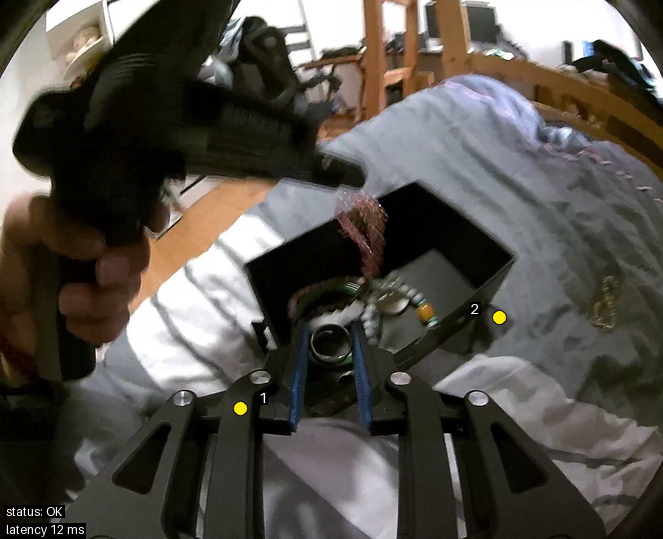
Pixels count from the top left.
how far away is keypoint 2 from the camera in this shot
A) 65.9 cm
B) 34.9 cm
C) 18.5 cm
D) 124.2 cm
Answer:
C
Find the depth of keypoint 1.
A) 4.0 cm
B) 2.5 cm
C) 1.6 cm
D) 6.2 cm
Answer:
D
